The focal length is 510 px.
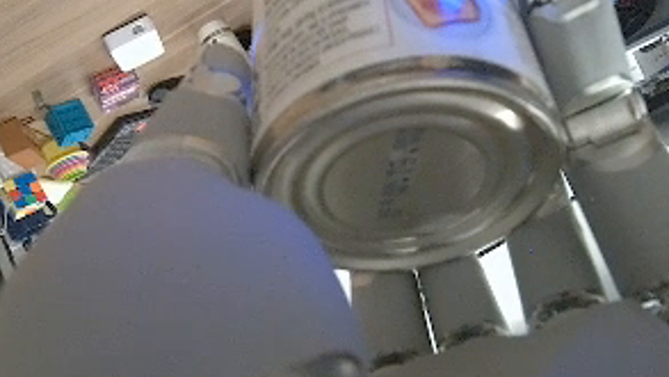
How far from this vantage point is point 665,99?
2.017 m

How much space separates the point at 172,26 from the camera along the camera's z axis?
0.873 m

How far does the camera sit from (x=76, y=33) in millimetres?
659

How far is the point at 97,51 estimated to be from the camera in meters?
0.807

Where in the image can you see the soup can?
(384, 23)

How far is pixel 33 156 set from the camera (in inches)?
35.57

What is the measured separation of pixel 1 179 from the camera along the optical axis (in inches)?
35.67

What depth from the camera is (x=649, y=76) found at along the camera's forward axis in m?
1.944

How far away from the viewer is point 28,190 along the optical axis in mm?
950

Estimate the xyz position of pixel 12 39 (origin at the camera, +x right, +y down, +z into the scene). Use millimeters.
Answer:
(-373, -157, 598)
